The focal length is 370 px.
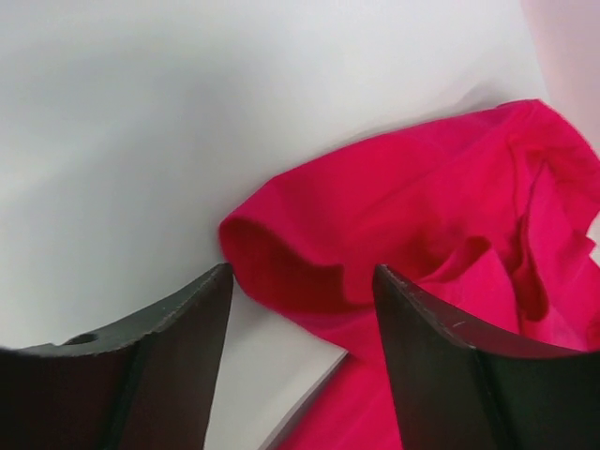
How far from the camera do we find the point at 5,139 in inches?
4.48

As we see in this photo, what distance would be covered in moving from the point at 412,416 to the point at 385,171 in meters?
0.119

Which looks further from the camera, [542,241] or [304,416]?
[542,241]

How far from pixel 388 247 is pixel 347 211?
3.2 centimetres

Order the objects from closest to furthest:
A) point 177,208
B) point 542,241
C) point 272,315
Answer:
point 177,208 → point 272,315 → point 542,241

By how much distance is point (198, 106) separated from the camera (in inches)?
5.68

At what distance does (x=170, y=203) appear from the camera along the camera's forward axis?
14.0 centimetres

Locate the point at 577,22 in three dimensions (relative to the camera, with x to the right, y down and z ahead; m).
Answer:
(0.200, -0.150, 0.266)

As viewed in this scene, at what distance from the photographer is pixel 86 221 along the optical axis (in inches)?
4.97

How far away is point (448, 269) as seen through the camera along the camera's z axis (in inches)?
7.01

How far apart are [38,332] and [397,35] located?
212mm

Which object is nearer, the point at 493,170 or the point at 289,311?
the point at 289,311

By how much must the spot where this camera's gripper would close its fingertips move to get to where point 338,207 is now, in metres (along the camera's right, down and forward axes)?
(0.018, -0.026, 0.026)

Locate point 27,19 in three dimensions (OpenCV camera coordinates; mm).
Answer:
(-88, -66, 115)

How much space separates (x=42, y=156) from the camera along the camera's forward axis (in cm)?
11.9

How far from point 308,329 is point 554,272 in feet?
0.717

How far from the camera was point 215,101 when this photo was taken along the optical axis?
5.81 inches

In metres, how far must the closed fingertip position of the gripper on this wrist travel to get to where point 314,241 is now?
0.021

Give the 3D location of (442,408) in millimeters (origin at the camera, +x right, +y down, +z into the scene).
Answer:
(29, 38, 76)

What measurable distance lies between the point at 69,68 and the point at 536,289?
241 millimetres

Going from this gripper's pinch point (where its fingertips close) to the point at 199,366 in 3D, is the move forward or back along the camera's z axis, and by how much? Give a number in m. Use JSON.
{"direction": "back", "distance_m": 0.045}

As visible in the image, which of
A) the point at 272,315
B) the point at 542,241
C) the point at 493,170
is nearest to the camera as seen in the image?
the point at 272,315

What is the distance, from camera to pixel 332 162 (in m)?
0.173

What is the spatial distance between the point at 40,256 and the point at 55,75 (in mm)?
60

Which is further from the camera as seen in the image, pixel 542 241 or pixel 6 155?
pixel 542 241

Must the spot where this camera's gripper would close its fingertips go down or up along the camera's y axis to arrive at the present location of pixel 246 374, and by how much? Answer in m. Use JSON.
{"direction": "down", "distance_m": 0.047}

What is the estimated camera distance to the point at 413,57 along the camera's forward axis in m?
0.205
